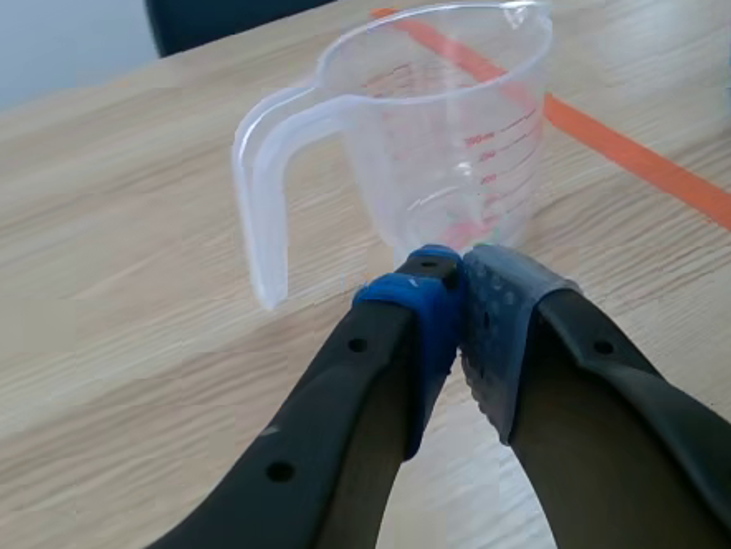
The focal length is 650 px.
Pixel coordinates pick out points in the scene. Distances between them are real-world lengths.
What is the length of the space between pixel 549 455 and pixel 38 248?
1.140ft

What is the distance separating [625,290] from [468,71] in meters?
0.12

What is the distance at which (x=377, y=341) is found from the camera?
95 millimetres

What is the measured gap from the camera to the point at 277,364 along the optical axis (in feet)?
0.86

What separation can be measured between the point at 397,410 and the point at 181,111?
0.43 m

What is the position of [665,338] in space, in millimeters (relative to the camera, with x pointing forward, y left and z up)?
(231, -109, -23)

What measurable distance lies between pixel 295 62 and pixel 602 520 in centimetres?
48.4

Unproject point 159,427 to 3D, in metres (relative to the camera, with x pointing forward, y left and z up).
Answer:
(0.250, 0.078, -0.058)

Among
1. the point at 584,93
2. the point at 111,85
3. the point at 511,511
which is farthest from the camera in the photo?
the point at 111,85

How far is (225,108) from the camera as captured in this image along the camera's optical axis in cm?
47.3

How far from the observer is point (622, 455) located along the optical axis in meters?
0.08

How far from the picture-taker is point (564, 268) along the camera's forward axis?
27.0 cm

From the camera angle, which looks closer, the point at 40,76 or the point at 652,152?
the point at 652,152

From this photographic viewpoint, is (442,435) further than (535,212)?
No

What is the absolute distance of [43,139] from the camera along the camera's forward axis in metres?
0.49

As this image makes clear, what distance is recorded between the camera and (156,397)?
26.3cm

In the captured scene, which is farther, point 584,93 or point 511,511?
point 584,93

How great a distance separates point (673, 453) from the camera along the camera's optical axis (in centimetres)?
6.8

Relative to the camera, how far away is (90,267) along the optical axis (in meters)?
0.35

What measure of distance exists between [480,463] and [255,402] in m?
0.09

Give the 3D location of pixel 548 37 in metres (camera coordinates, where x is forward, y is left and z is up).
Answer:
(0.240, -0.068, 0.089)

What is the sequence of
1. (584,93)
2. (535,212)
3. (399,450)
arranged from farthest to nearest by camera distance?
(584,93) → (535,212) → (399,450)
